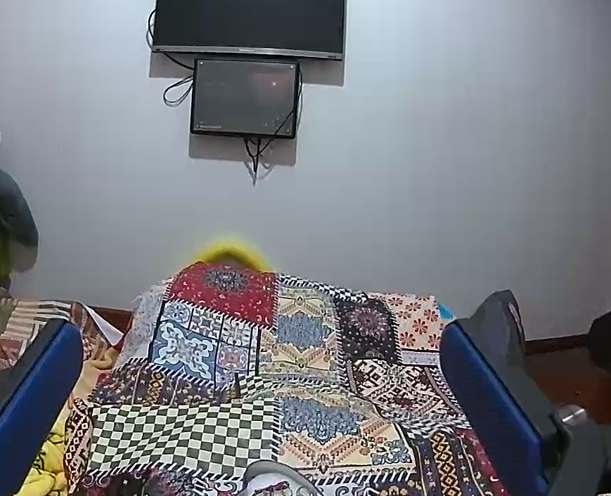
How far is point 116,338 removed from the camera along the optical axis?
3.537 feet

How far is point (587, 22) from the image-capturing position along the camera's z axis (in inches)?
63.16

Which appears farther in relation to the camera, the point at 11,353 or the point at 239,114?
the point at 239,114

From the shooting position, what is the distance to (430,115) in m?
1.660

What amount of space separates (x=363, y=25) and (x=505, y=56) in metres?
0.665

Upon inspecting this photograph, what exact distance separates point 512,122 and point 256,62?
112.6 cm

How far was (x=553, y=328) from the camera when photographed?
199.5cm

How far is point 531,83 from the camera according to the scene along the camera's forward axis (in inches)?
65.27

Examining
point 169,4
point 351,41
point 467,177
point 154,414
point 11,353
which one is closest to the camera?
point 154,414

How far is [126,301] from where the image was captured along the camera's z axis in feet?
5.792

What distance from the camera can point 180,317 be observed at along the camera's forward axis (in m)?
0.857

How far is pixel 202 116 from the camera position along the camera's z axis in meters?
1.523

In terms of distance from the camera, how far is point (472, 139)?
5.571 ft

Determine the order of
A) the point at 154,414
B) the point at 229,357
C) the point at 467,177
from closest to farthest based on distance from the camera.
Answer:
the point at 154,414 < the point at 229,357 < the point at 467,177

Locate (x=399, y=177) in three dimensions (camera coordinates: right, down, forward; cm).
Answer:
(38.6, -28.1, 171.5)

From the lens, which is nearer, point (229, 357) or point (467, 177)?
point (229, 357)

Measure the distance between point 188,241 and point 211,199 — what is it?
201mm

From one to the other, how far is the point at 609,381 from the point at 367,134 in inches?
68.68

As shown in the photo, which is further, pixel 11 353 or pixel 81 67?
pixel 81 67

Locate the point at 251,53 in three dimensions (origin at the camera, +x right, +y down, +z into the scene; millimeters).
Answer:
(-193, -720, 1482)

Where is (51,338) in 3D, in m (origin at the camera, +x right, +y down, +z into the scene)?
(-0.068, 0.026, 0.102)

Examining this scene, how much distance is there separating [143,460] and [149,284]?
54.60 inches

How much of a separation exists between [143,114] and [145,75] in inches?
6.34
